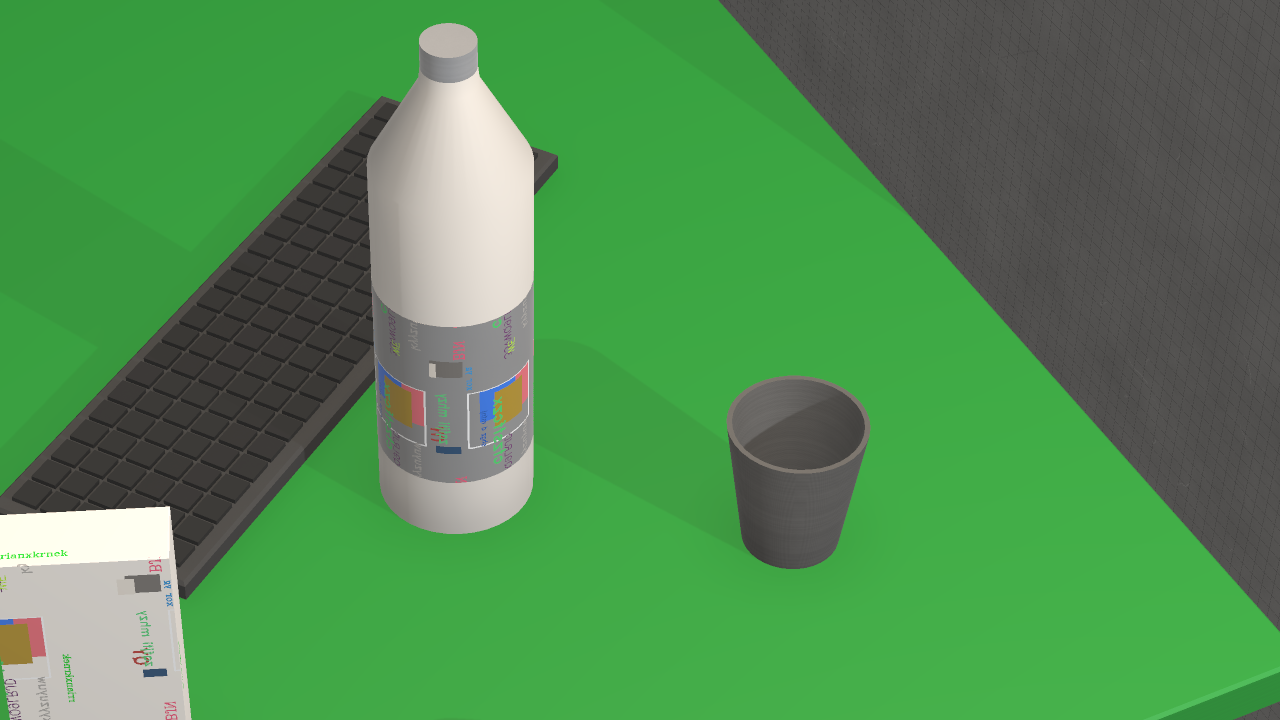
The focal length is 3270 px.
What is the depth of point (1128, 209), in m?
2.031
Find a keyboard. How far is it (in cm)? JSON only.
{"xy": [236, 373], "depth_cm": 191.8}
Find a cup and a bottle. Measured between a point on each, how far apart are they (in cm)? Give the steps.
Cup: at (795, 439), depth ≈ 184.4 cm
Bottle: at (452, 296), depth ≈ 172.7 cm
Gap across the image ≈ 20.2 cm
Depth gap = 184.4 − 172.7 = 11.7 cm
Distance = √(gap across the image² + depth gap²) = √(20.2² + 11.7²) = 23.3 cm
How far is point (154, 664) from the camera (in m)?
1.641
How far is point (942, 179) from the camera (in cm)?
224.7
